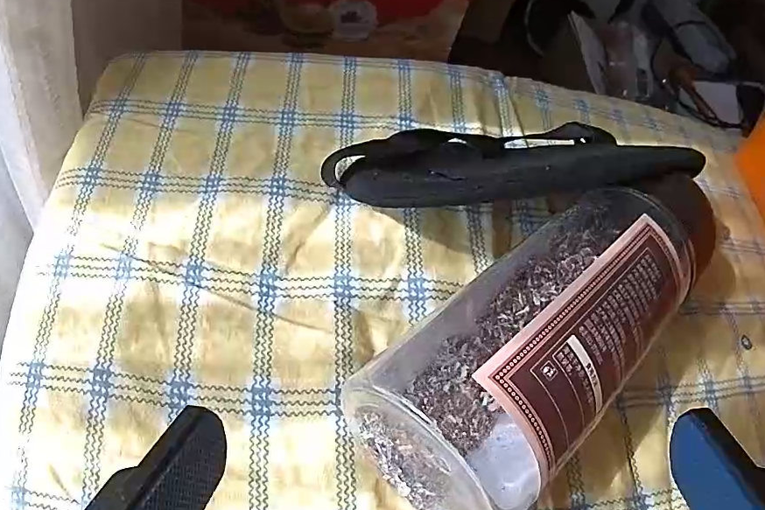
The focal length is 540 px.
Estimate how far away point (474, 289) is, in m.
0.162
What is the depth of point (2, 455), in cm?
12.9
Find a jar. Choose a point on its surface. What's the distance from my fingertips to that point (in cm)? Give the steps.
Where the fingertips would meet: at (447, 398), depth ≈ 13.1 cm
Jar: at (469, 414), depth ≈ 12.9 cm
Ahead = object depth - fingertip depth = 12.9 - 13.1 = -0.2 cm
Right of the fingertips ≈ 0.5 cm
Down from the fingertips ≈ 0.4 cm
Distance = sqrt(ahead^2 + right^2 + down^2) = sqrt((-0.2)^2 + 0.5^2 + 0.4^2) = 0.7 cm
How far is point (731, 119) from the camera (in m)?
0.750
